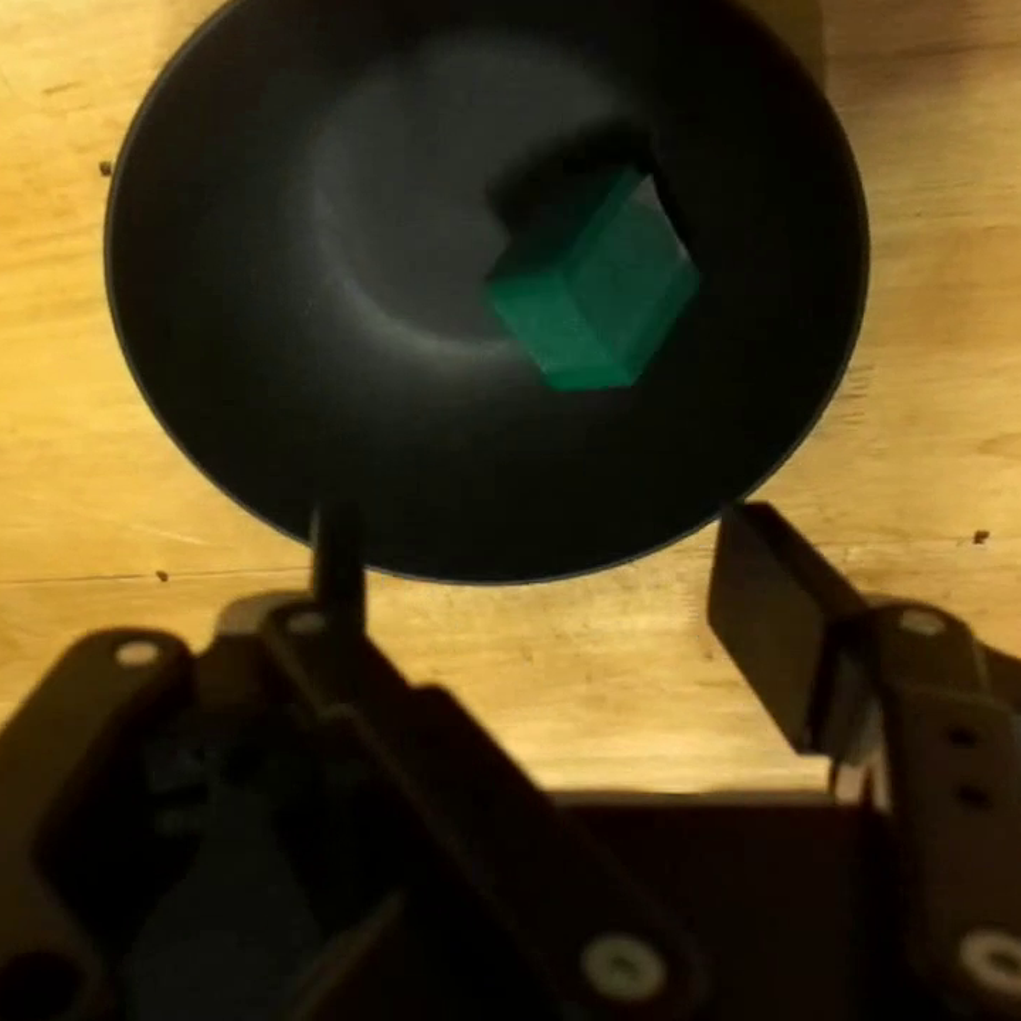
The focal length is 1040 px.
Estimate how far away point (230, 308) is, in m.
0.294
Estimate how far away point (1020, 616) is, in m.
0.345
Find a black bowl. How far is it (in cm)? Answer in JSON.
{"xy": [246, 356], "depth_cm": 29.7}
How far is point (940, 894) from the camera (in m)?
0.076
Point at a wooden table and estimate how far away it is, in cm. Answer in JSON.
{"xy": [586, 681], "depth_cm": 39.9}
